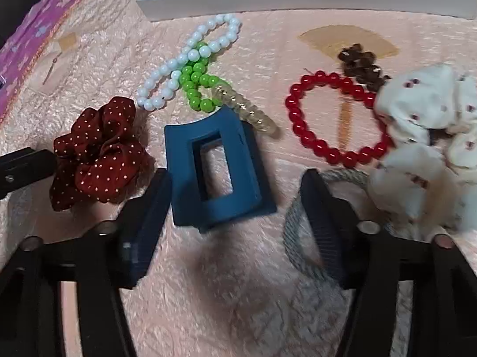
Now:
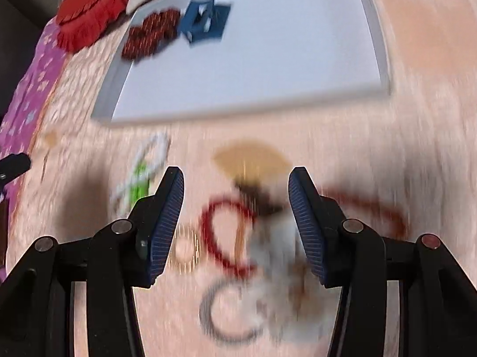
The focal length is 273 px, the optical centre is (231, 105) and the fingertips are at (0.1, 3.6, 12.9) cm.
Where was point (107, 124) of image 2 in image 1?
[153, 13]
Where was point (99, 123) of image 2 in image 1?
[142, 13]
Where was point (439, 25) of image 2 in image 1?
out of view
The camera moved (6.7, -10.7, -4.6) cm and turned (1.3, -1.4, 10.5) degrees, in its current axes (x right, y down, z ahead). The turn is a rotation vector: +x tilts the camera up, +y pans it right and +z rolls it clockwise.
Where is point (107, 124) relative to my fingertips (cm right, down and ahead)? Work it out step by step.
In image 1: (153, 13)
Lens distortion: too large to triangulate
Estimated depth ≈ 32.6 cm
Right of the camera ≈ -16.0 cm
Down from the camera ≈ 2.5 cm
Offset = (right, down, depth) - fingertips = (-16.0, 2.5, 32.6) - (0.1, 3.6, 12.9) = (-16.1, -1.1, 19.7) cm
Between the fingers? no
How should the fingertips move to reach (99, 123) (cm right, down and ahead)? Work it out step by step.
In image 1: (142, 13)
Lens distortion: too large to triangulate
Estimated depth ≈ 32.6 cm
Right of the camera ≈ -17.2 cm
Down from the camera ≈ 2.3 cm
Offset = (right, down, depth) - fingertips = (-17.2, 2.3, 32.6) - (0.1, 3.6, 12.9) = (-17.3, -1.3, 19.7) cm
Between the fingers? no
